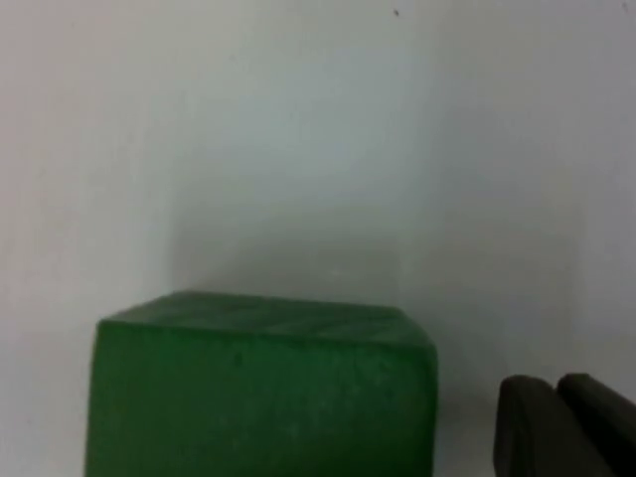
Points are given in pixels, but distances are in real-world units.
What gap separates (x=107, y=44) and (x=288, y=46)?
4.0cm

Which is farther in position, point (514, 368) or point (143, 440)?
point (514, 368)

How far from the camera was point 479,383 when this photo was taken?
13.4 cm

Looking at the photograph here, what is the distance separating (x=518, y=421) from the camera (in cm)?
10.2

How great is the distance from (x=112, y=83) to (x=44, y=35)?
0.062ft

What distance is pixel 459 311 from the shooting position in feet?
0.440

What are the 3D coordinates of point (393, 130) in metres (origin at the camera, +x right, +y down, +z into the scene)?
(0.017, -0.028, 0.134)

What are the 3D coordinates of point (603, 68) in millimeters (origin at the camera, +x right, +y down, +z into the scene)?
(62, -41, 133)

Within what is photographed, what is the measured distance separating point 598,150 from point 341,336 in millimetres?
81

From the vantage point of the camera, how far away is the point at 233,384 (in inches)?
3.34

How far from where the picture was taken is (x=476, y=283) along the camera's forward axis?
134 mm

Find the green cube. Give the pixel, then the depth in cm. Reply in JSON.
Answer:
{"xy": [264, 394], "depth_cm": 8.5}

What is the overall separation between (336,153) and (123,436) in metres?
0.076

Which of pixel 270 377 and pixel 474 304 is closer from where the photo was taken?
pixel 270 377

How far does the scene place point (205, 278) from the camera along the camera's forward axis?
13.6 cm

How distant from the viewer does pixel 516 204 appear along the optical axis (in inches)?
5.26

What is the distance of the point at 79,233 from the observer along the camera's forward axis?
137 mm

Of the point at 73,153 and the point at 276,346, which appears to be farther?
the point at 73,153
